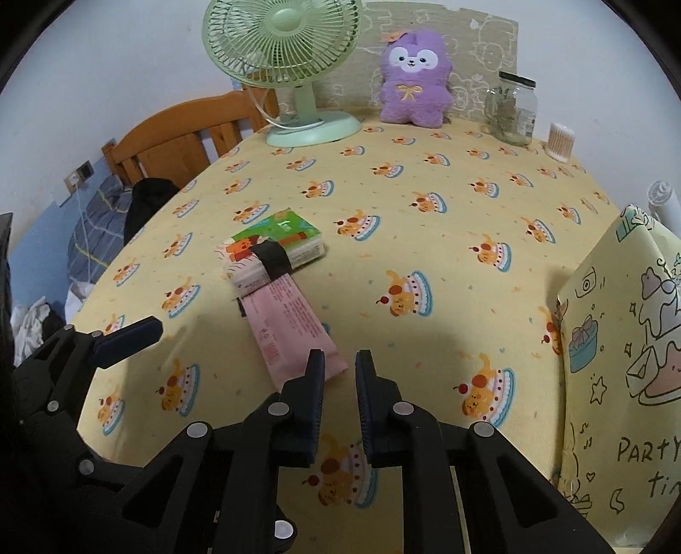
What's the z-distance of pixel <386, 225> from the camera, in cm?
21.8 cm
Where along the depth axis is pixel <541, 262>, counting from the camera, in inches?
6.9 in
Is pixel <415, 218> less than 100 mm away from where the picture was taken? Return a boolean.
False
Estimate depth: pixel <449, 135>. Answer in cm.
36.5 cm
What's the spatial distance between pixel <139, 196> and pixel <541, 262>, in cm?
90.5 cm
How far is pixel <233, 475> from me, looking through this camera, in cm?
5.0 cm
